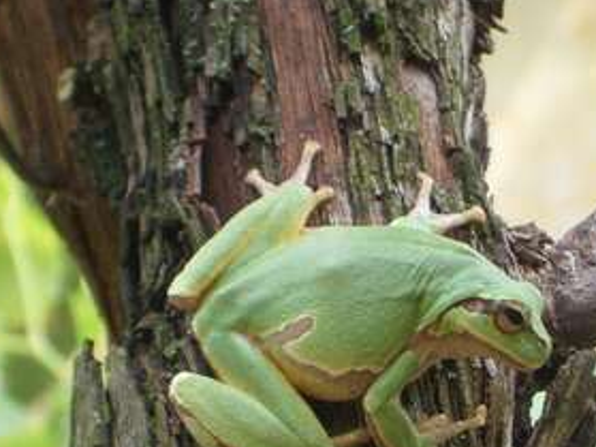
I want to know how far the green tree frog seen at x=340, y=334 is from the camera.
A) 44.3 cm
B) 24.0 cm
B) 24.0 cm
